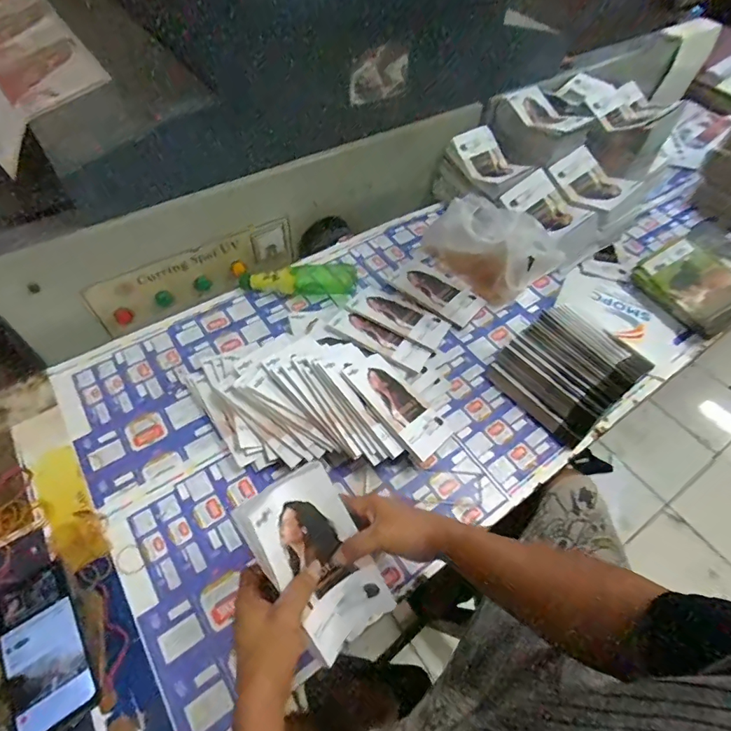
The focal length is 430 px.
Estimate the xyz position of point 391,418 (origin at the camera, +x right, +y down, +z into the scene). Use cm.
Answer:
(3.9, 7.8, 63.7)

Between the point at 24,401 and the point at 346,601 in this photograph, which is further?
the point at 24,401

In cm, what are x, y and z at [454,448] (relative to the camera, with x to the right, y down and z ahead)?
(13.7, 12.8, 66.8)

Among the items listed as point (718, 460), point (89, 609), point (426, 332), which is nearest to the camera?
point (89, 609)

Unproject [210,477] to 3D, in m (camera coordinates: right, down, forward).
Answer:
(-0.222, 0.160, 0.621)

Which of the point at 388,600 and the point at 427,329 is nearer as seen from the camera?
the point at 388,600

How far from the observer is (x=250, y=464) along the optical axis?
0.625 metres

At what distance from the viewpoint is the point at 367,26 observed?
0.818m

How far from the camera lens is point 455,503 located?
2.020ft

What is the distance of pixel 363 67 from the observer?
34.22 inches

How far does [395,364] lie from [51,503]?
52.8 cm

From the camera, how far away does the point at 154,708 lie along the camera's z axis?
47.1 centimetres

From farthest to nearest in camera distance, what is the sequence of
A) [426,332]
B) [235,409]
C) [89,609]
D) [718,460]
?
[718,460]
[426,332]
[235,409]
[89,609]

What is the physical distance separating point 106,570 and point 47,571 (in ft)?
0.211

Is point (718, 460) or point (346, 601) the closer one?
point (346, 601)

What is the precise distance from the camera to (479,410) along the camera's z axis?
71.1 cm

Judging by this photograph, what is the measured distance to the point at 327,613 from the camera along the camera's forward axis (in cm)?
45.5

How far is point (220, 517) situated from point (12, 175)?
2.189ft

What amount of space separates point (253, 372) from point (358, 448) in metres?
0.198

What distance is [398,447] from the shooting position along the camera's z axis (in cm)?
61.8

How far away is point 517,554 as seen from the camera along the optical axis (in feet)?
1.461

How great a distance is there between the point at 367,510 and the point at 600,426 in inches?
17.05

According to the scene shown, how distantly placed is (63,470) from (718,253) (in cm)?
121.1
